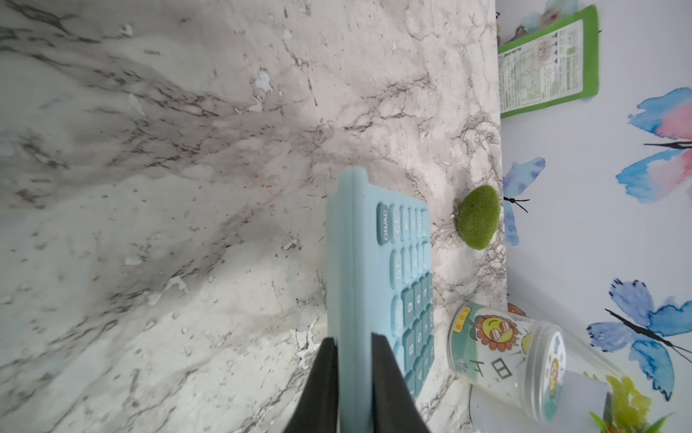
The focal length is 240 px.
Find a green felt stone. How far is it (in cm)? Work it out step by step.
Pixel: (478, 217)
Edges: (460, 203), (499, 228)
Apparent size = sqrt((499 - 460)^2 + (228 - 203)^2) = 46 px
Actual size ≈ 5.1 cm
Distance from the camera = focal length * actual size / apparent size = 240 * 5.1 / 46 = 26.6 cm
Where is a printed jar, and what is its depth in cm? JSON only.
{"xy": [502, 348], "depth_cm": 24.0}
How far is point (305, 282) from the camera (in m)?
0.161
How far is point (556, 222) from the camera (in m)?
0.390
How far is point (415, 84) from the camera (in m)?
0.230
